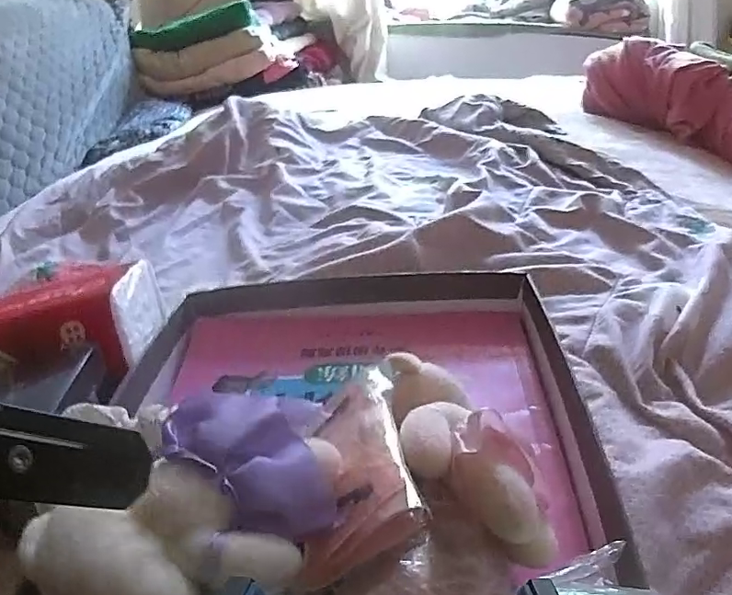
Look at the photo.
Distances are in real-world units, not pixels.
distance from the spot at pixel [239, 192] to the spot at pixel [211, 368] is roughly 38 cm
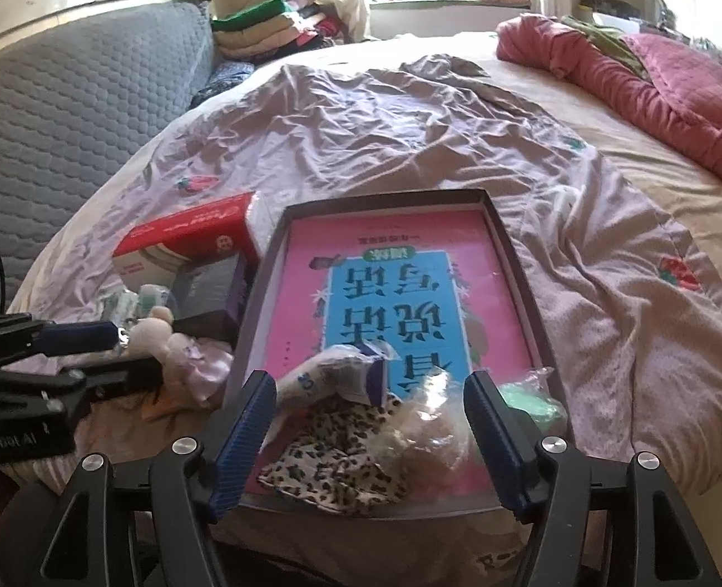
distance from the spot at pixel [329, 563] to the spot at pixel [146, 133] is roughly 127 cm
